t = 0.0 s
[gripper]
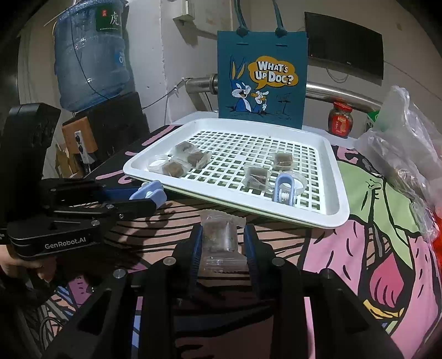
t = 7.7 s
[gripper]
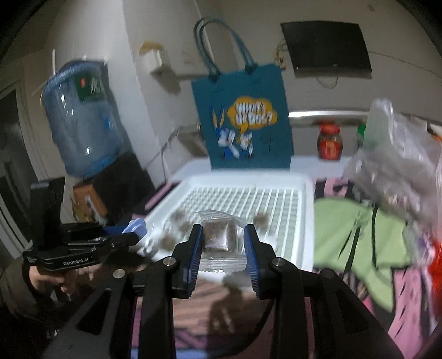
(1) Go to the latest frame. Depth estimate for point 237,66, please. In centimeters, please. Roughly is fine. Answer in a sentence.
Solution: It's roughly 130 centimetres from the lens.
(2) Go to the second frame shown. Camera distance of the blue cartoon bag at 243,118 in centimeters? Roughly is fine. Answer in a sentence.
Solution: The camera is 45 centimetres from the blue cartoon bag at 243,118.
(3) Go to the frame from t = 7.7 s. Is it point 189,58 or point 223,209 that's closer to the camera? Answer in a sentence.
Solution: Point 223,209 is the nearer one.
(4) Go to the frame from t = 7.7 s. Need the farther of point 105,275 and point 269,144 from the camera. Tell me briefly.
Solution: Point 269,144.
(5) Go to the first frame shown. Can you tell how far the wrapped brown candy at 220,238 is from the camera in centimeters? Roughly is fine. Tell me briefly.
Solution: Maybe 12 centimetres.
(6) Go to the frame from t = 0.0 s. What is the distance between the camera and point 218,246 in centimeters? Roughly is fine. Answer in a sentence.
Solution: Its depth is about 11 centimetres.
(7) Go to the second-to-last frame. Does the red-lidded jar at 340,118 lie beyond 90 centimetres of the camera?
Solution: no
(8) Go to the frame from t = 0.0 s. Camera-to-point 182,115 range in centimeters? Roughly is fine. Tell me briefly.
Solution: Looks like 60 centimetres.
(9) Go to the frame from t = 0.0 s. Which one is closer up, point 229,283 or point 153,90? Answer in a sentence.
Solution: The closer one is point 229,283.
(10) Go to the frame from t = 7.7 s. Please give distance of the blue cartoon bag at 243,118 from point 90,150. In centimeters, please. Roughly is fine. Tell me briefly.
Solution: Straight line: 48 centimetres.
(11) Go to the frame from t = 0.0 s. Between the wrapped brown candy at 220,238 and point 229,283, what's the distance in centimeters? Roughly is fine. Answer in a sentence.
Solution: They're about 5 centimetres apart.
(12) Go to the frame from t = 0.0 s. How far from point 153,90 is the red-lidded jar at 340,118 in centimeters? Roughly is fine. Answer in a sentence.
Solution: I get 61 centimetres.
